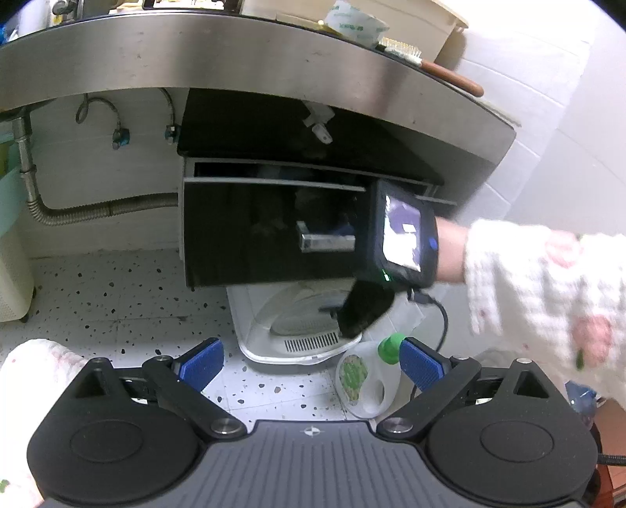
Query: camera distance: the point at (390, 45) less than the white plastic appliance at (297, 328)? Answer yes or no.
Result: Yes
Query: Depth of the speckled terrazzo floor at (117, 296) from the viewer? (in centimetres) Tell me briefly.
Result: I'd say 81.0 centimeters.
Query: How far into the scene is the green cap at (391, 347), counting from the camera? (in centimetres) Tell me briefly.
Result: I'd say 60.5 centimeters.
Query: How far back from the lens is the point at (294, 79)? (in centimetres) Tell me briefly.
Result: 21.6 centimeters.
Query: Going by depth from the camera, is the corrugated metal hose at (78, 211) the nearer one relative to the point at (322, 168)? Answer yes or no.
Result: No
